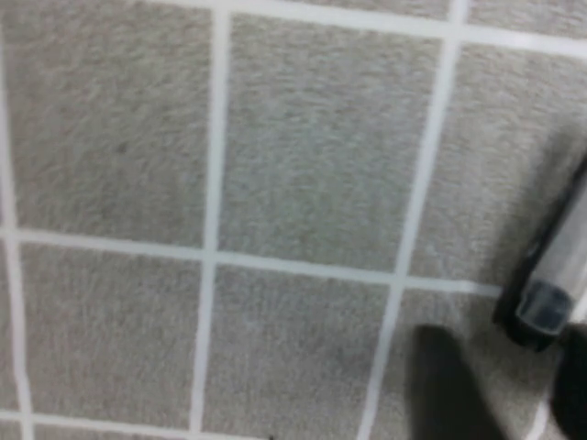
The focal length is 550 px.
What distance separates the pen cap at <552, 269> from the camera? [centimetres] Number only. 11.5
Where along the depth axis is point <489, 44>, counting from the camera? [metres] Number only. 0.102
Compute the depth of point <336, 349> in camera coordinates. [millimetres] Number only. 131
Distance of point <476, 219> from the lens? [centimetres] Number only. 11.6
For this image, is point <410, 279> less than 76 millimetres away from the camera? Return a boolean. False
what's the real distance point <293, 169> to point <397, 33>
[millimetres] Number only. 32
